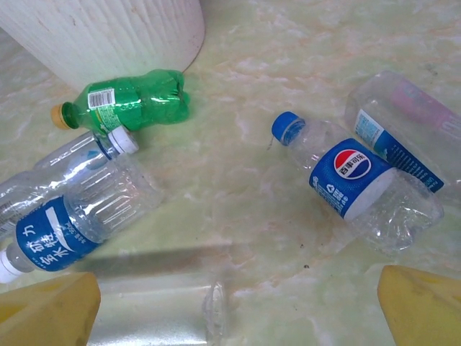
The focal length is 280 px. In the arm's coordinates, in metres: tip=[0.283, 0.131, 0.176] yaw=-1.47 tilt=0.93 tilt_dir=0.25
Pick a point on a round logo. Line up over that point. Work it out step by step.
Round logo: at (352, 165)
Going straight down, the gripper lands at: (276, 304)
Offset right in the picture ≈ 0.071 m
Offset up in the picture ≈ 0.093 m
Picture right, in the arm's axes = (cos(yaw), sin(yaw)) = (cos(-1.47), sin(-1.47)) = (0.101, -0.995)
Picture up, in the arm's axes = (-sin(yaw), cos(yaw)) = (0.995, 0.101)
Move = offset right * picture right + offset up * picture up = 0.071 * (0.101, -0.995) + 0.093 * (0.995, 0.101) = (0.100, -0.061) m
New position = tip + move = (0.283, 0.131) + (0.100, -0.061) = (0.383, 0.070) m
Length of the move = sqrt(0.100^2 + (-0.061)^2) = 0.117 m
Already lined up (within 0.02 m)? 0.117 >= 0.02, so no
